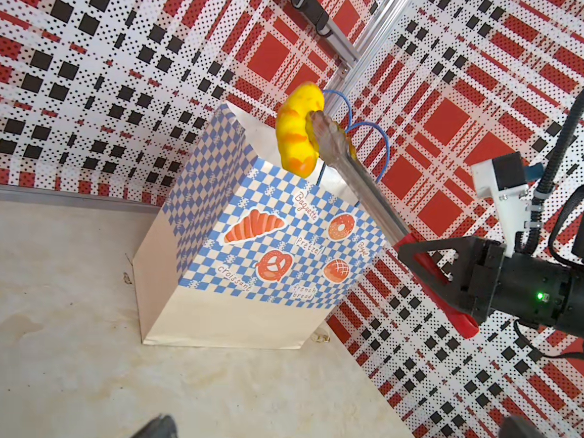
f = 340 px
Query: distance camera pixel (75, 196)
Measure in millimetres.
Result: ~607 millimetres
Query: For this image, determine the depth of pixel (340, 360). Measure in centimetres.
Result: ~67.0 centimetres
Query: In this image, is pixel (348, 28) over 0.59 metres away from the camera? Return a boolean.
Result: True
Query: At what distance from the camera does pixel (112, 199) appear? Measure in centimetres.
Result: ~65.9 centimetres
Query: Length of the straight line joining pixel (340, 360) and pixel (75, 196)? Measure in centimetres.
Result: ~54.1 centimetres
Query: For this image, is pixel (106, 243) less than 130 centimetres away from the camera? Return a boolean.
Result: True
